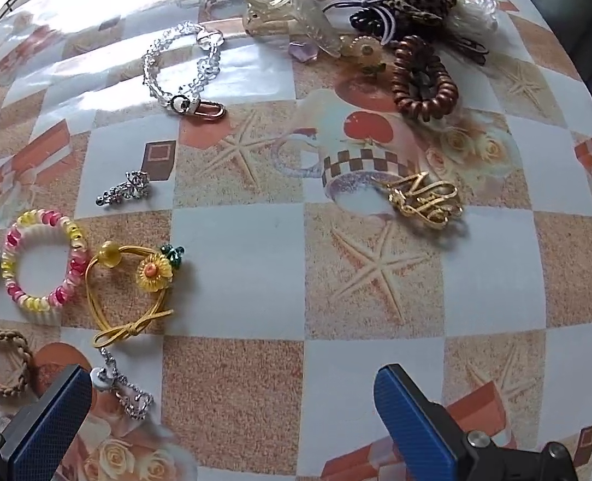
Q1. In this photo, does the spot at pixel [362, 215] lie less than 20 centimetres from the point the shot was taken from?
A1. Yes.

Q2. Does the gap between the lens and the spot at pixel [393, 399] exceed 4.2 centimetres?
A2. Yes.

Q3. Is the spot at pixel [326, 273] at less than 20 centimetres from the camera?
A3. Yes.

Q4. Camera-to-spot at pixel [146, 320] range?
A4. It's roughly 13.8 centimetres from the lens.

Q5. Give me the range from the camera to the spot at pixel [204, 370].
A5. It's about 13.9 centimetres away.

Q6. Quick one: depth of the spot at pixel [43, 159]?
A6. Looks like 18.0 centimetres.

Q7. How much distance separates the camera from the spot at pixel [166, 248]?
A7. Around 14.9 centimetres.

